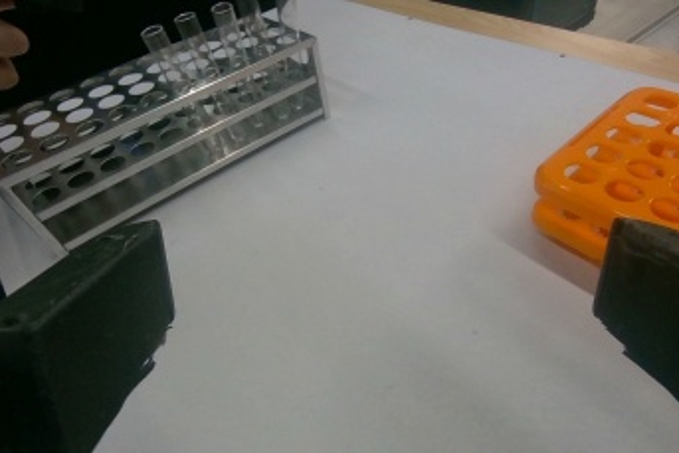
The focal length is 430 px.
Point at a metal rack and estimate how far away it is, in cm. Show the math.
Location: (196, 123)
Endpoints: (2, 195), (319, 69)
Apparent span = √((319 − 2)² + (195 − 69)²) = 341 px
True span ≈ 24.0 cm
Distance = focal length × true span / apparent span = 430 × 24.0 / 341 = 30.3 cm
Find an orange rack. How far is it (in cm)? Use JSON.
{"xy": [666, 165], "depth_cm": 22.4}
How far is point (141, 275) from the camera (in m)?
0.08
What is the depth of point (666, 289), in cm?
6.9
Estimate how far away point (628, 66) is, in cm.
42.9
